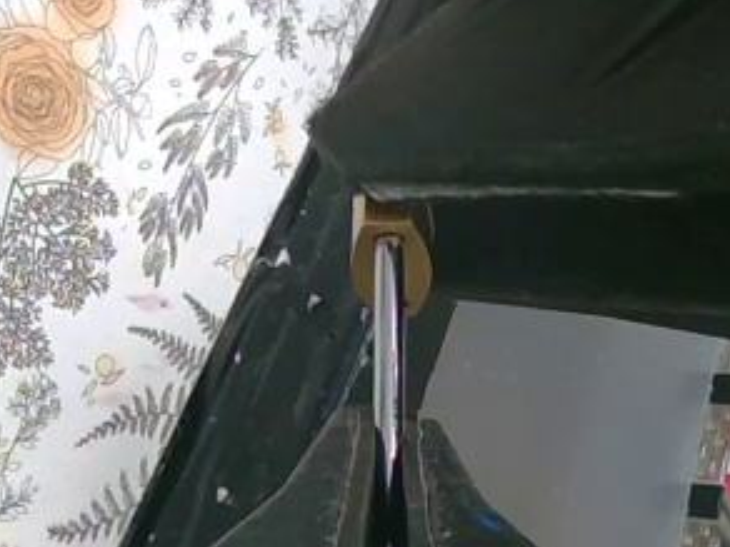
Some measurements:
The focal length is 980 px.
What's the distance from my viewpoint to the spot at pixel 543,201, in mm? 171 mm
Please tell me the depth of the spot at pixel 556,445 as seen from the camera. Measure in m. 0.596 m
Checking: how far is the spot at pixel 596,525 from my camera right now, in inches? 25.1 in
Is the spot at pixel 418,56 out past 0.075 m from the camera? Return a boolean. true
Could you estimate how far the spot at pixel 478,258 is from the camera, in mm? 171 mm
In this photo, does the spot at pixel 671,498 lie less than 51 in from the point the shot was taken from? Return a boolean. true
